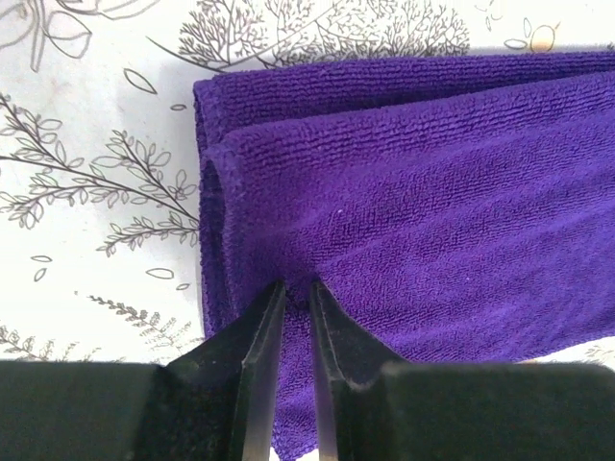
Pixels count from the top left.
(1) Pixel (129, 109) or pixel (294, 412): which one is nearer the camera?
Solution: pixel (129, 109)
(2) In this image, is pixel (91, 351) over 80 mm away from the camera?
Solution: yep
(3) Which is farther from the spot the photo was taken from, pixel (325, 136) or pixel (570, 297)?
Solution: pixel (570, 297)
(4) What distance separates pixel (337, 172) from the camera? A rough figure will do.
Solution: 118 mm
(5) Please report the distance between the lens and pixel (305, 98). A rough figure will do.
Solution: 113 mm
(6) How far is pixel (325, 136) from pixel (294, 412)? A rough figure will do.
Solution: 119 mm
